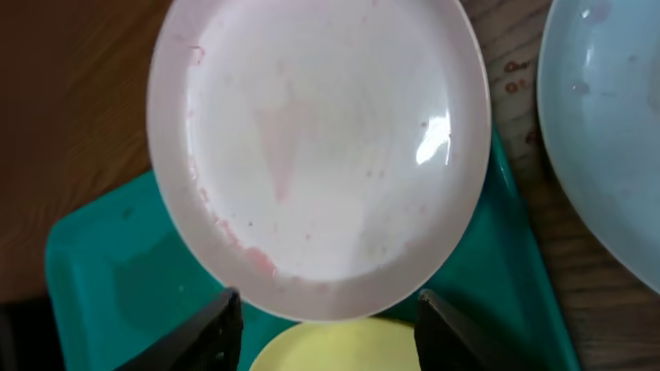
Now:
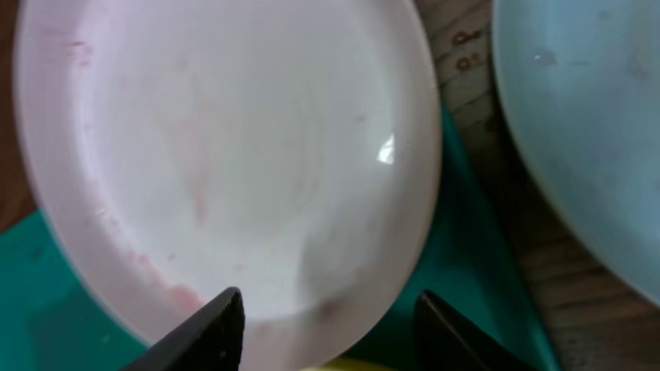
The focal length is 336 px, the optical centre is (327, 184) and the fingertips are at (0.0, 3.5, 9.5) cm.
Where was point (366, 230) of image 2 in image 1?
[419, 213]
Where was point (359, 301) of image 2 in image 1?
[404, 270]
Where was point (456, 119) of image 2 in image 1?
[502, 131]
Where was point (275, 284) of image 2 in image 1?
[335, 253]
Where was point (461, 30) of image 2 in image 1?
[512, 60]
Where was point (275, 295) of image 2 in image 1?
[334, 261]
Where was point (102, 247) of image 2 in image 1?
[192, 210]
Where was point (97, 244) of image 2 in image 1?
[188, 207]
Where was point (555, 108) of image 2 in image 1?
[585, 129]
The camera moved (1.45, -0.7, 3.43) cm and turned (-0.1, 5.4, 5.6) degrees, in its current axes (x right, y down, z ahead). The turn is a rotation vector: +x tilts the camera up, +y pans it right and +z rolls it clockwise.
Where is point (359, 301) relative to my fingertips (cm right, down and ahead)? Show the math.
Same point in image 1: (404, 270)
Lens distortion: small
Corrected for the turn = (404, 270) rotated by (0.1, -5.4, -5.6) degrees = (379, 262)
Shift in y = 262 - 301 = -39 px
Pixels from centre = 262 - 184 = 78 px
Depth = (focal length * move down - pixels from centre * move ahead) / shift = (336 * (-0.7) - 78 * 3.43) / (-39) = (-235.2 - 267.54) / (-39) = -502.74 / (-39) = 12.9 cm
Right of the camera = (x - centre x) * depth / focal length = (359 - 327) * 12.9 / 336 = 1.2 cm
Down from the camera = (y - centre y) * depth / focal length = (301 - 184) * 12.9 / 336 = 4.5 cm
Offset = (right, down, depth) - fingertips = (1.2, 4.5, 12.9) - (0.0, 3.5, 9.5) = (1.2, 1.0, 3.4) cm
Between the fingers? no
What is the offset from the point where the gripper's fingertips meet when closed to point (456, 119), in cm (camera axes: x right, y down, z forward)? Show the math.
Same point in image 1: (502, 131)
Lens distortion: small
Corrected for the turn = (502, 131) rotated by (0.1, -5.4, -5.6) degrees = (458, 118)
Shift in x = 458 - 456 = 2 px, too small to triangulate
Estimated depth ≈ 12.0 cm
Right of the camera = (x - centre x) * depth / focal length = (456 - 327) * 12.0 / 336 = 4.6 cm
Down from the camera = (y - centre y) * depth / focal length = (119 - 184) * 12.0 / 336 = -2.3 cm
Offset = (right, down, depth) - fingertips = (4.6, -2.3, 12.0) - (0.0, 3.5, 9.5) = (4.6, -5.8, 2.5) cm
Between the fingers? no
